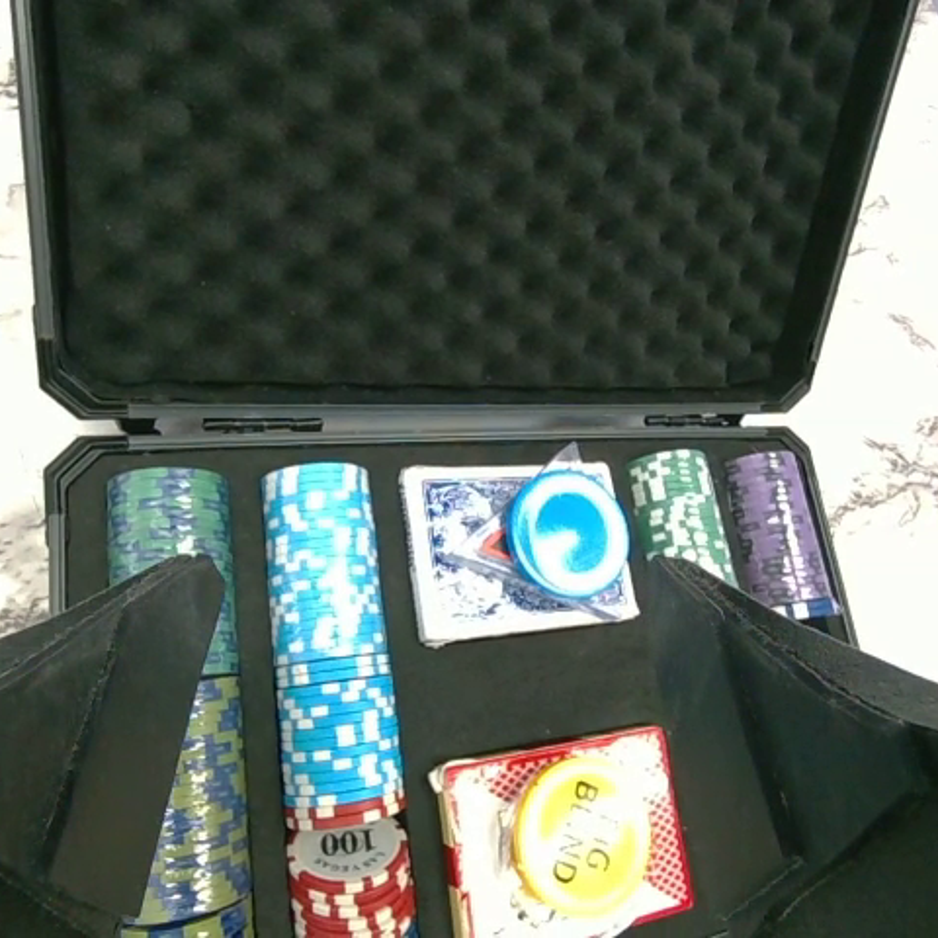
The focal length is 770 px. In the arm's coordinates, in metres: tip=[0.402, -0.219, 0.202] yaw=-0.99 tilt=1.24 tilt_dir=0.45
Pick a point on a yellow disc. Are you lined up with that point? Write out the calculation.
Yellow disc: pixel (583, 819)
Going straight down, the gripper lands at: (314, 648)
Offset right in the picture ≈ 0.093 m
Offset up in the picture ≈ -0.054 m
Picture right, in the arm's axes = (cos(yaw), sin(yaw)) = (cos(-0.99), sin(-0.99)) = (0.549, -0.836)
Picture up, in the arm's axes = (-sin(yaw), cos(yaw)) = (0.836, 0.549)
Move = offset right × picture right + offset up × picture up = 0.093 × (0.549, -0.836) + (-0.054) × (0.836, 0.549) = (0.006, -0.107) m
Target = tip + move = (0.402, -0.219) + (0.006, -0.107) = (0.408, -0.326) m
Distance to move = √(0.006² + (-0.107)²) = 0.107 m
Lined up (within 0.02 m)? 0.107 ≥ 0.02, so no
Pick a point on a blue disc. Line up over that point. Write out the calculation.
Blue disc: pixel (565, 522)
Going straight down, the gripper lands at: (314, 648)
Offset right in the picture ≈ 0.090 m
Offset up in the picture ≈ 0.050 m
Picture right, in the arm's axes = (cos(yaw), sin(yaw)) = (cos(-0.99), sin(-0.99)) = (0.549, -0.836)
Picture up, in the arm's axes = (-sin(yaw), cos(yaw)) = (0.836, 0.549)
Move = offset right × picture right + offset up × picture up = 0.090 × (0.549, -0.836) + 0.050 × (0.836, 0.549) = (0.091, -0.048) m
Target = tip + move = (0.402, -0.219) + (0.091, -0.048) = (0.493, -0.267) m
Distance to move = √(0.091² + (-0.048)²) = 0.103 m
Lined up before the move (within 0.02 m)? 0.103 ≥ 0.02, so no
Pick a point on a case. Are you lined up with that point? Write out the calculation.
Case: pixel (380, 235)
Going straight down, the gripper lands at: (314, 648)
Offset right in the picture ≈ 0.013 m
Offset up in the picture ≈ 0.154 m
Picture right, in the arm's axes = (cos(yaw), sin(yaw)) = (cos(-0.99), sin(-0.99)) = (0.549, -0.836)
Picture up, in the arm's axes = (-sin(yaw), cos(yaw)) = (0.836, 0.549)
Move = offset right × picture right + offset up × picture up = 0.013 × (0.549, -0.836) + 0.154 × (0.836, 0.549) = (0.136, 0.074) m
Target = tip + move = (0.402, -0.219) + (0.136, 0.074) = (0.538, -0.145) m
Distance to move = √(0.136² + 0.074²) = 0.155 m
Lined up (within 0.02 m)? 0.155 ≥ 0.02, so no
